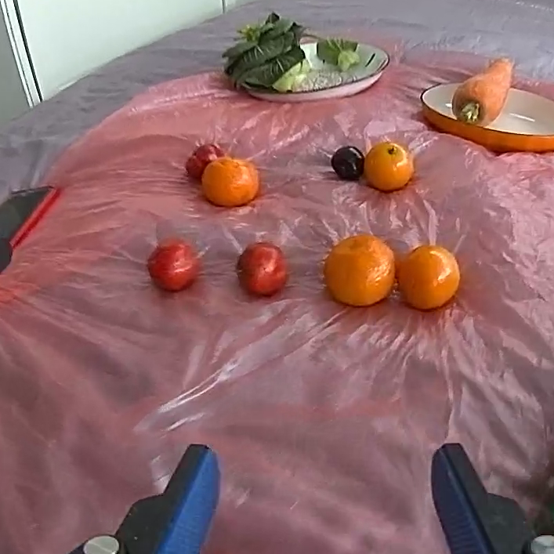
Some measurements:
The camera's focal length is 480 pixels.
**Sliding the small red fruit at (171, 265) straight sideways in the image until it meets the small orange at (362, 261), which direction would it travel: right or left?
A. left
B. right**
B

**In image terms, which way, left or right, should the gripper shift to go from the small orange at (362, 261) over to the small red fruit at (171, 265)?
A. right
B. left**
B

